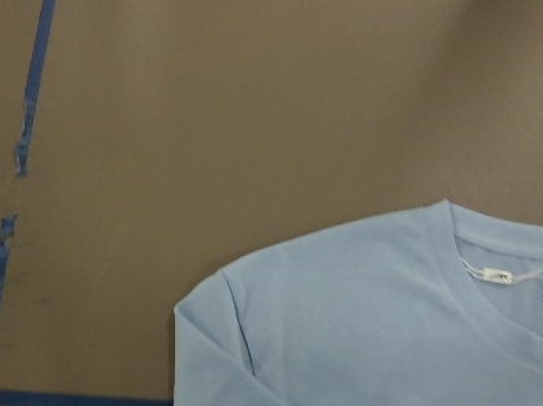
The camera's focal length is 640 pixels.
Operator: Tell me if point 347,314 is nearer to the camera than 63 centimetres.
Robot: yes
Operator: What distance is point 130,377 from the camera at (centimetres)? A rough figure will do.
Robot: approximately 38 centimetres
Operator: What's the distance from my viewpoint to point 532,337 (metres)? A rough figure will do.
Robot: approximately 0.42 metres
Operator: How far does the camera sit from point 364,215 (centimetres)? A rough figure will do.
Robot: approximately 44 centimetres
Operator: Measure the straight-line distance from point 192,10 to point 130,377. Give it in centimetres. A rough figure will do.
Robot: approximately 28 centimetres
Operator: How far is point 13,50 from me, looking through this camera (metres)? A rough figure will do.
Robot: approximately 0.46 metres
